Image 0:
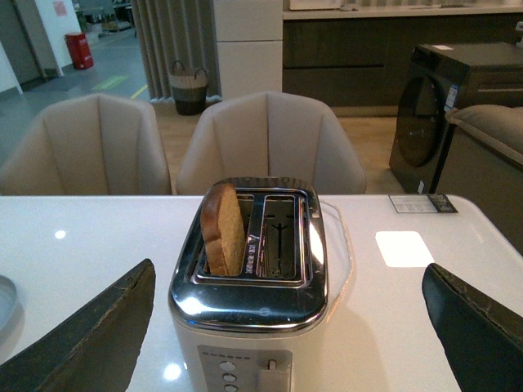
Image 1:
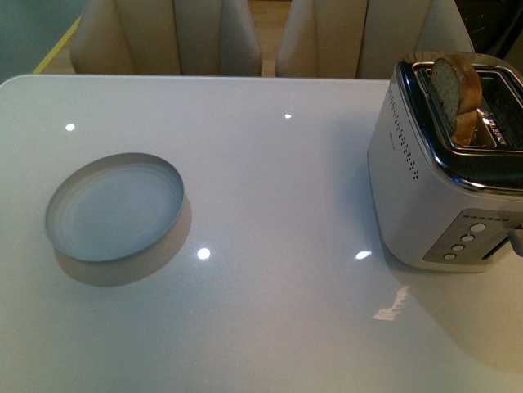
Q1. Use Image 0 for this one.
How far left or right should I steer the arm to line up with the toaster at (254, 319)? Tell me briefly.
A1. Laterally, the toaster at (254, 319) lies away from the gripper tips by 1.4 centimeters left.

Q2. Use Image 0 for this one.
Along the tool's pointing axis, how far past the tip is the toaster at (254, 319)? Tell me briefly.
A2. The along-axis distance from the fingertips to the toaster at (254, 319) works out to 10.7 centimeters.

